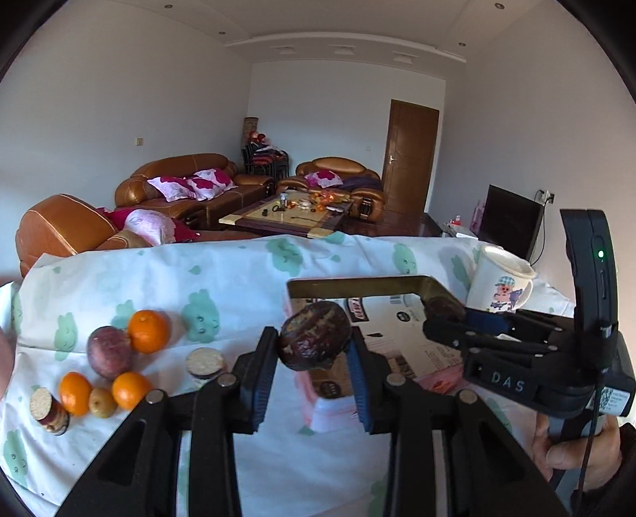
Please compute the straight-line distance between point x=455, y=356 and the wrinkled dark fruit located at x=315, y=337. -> ~22.0cm
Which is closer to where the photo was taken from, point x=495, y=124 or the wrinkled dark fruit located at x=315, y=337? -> That would be the wrinkled dark fruit located at x=315, y=337.
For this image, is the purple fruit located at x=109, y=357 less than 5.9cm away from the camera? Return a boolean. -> false
